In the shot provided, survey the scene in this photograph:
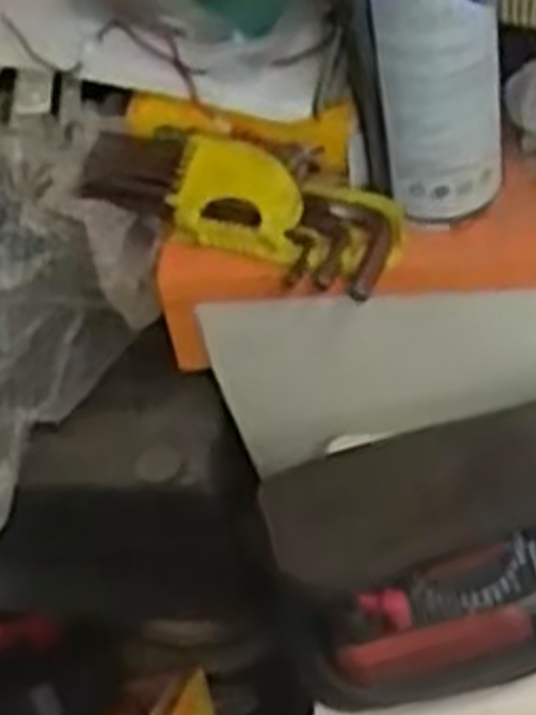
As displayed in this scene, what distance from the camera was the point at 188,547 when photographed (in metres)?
0.778

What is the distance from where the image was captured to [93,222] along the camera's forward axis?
2.170 feet

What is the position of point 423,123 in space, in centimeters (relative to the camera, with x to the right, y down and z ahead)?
(7.1, -10.7, 60.4)

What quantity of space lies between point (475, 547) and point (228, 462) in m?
0.192

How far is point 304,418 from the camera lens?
704mm

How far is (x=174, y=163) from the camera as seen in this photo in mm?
665

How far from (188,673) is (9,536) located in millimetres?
204

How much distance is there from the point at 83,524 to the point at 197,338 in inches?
5.99

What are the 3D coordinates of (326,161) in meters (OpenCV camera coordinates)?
(0.029, -0.097, 0.658)

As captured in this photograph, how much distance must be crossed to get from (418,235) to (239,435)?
175 mm

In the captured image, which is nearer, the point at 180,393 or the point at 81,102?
the point at 81,102

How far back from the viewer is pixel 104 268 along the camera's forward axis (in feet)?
2.123

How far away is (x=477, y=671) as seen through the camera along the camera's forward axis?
59.0 centimetres

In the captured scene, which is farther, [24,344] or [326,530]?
[24,344]

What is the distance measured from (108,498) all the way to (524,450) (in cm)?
24.9

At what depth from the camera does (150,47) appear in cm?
66.7

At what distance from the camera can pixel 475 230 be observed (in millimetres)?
645

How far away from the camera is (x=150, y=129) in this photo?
2.206 ft

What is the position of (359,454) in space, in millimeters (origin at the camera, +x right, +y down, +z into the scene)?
(47, 49, 665)

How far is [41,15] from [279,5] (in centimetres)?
12.4
